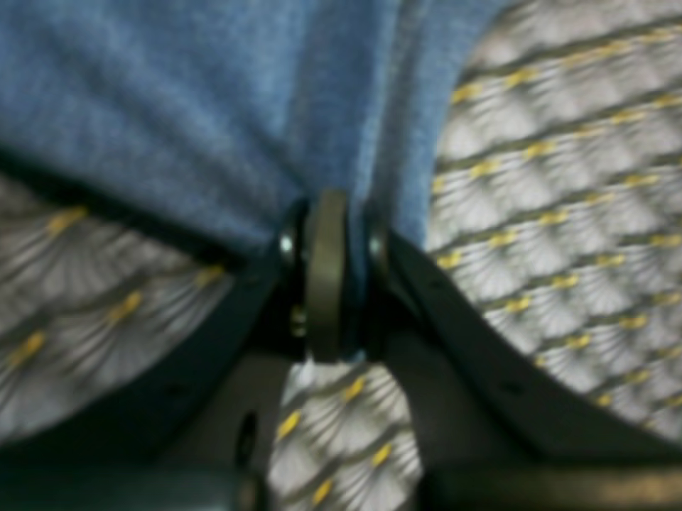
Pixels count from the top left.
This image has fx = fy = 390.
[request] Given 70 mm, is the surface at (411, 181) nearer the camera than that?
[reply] no
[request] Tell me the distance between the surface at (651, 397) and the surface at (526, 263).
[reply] 107 mm
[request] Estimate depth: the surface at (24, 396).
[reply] 106 mm
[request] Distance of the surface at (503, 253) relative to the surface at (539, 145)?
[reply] 47 mm
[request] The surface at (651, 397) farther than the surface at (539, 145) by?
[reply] 33 mm
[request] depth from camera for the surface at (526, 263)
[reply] 160 mm
